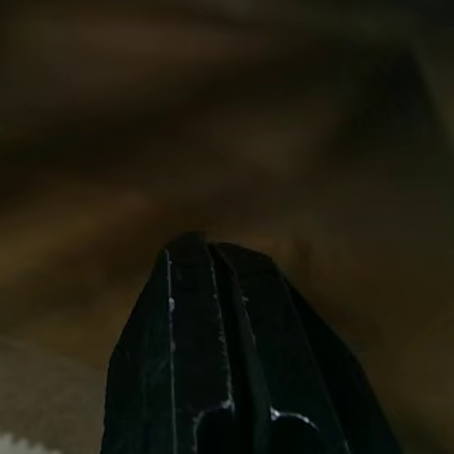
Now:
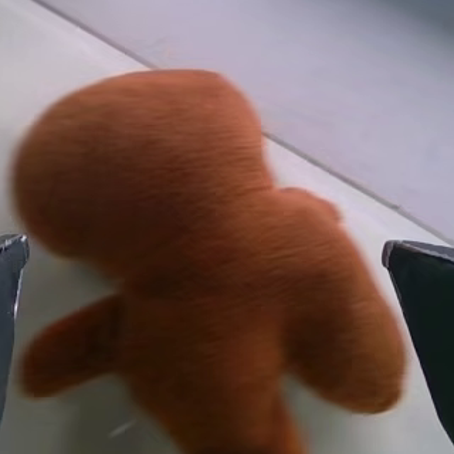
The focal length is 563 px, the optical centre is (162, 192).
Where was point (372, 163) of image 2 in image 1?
out of view
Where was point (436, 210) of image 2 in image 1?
out of view
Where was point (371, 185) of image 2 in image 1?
out of view
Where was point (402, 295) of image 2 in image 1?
on the gripper
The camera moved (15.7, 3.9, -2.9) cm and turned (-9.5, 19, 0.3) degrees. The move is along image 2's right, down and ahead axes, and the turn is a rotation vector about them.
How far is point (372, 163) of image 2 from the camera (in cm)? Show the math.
In image 1: out of view, so can't triangulate
Depth by eye ≈ 18.7 cm
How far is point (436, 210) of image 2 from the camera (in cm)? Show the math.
In image 1: out of view, so can't triangulate
Depth by eye ≈ 18.0 cm
